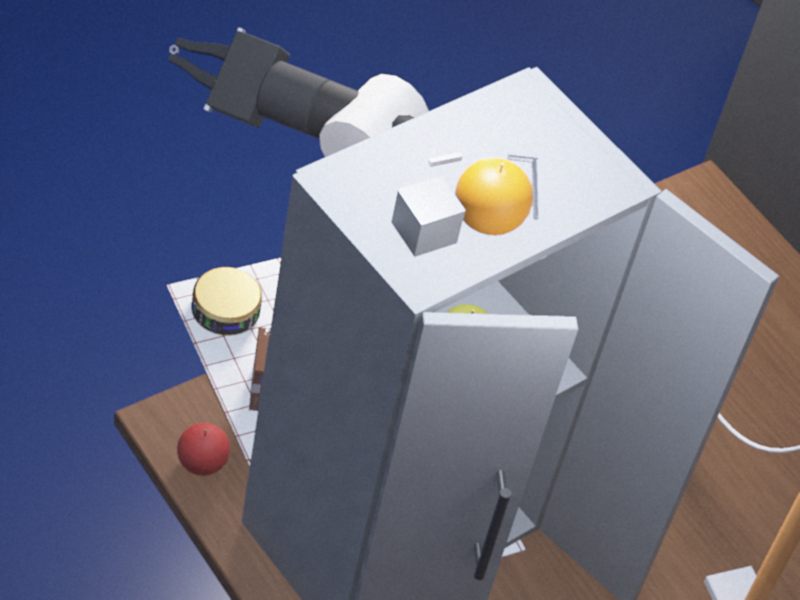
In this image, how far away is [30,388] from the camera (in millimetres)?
3192

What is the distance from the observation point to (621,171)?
192.9cm

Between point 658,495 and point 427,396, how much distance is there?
40.2 cm

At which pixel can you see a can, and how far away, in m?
(226,301), 2.460 m

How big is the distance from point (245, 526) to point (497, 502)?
1.464 ft

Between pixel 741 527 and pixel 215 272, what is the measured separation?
69.8 cm

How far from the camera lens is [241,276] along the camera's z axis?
2488 mm

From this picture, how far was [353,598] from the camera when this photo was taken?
215.4 cm

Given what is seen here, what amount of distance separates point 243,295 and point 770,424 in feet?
2.17

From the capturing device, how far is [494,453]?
6.362 ft

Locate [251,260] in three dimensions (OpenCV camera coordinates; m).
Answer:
(-0.248, -0.066, 3.421)

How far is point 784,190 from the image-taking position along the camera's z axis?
8.771ft

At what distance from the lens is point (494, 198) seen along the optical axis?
1806 millimetres

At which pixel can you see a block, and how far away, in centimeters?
[427,216], 179.7 centimeters

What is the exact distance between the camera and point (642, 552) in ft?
7.31

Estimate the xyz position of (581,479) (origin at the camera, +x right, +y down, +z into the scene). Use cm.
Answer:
(19.9, 19.6, 224.1)

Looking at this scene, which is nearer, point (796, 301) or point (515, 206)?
point (515, 206)

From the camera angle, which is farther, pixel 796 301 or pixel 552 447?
pixel 796 301
